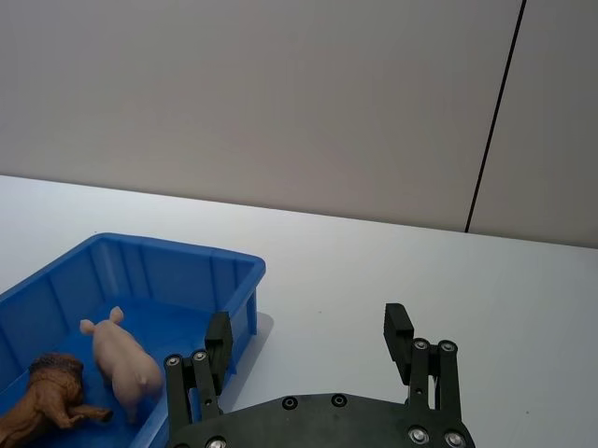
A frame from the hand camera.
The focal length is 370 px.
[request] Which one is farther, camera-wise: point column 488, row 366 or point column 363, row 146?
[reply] Point column 363, row 146, it's more distant.
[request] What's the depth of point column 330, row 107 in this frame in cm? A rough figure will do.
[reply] It's about 49 centimetres away.
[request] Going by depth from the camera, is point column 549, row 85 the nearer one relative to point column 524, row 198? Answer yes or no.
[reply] Yes
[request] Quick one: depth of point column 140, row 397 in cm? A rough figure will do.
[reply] Approximately 25 centimetres.
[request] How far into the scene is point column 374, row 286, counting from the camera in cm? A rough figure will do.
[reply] Maybe 40 centimetres.
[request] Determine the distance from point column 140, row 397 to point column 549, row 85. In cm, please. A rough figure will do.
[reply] It comes to 50 centimetres.
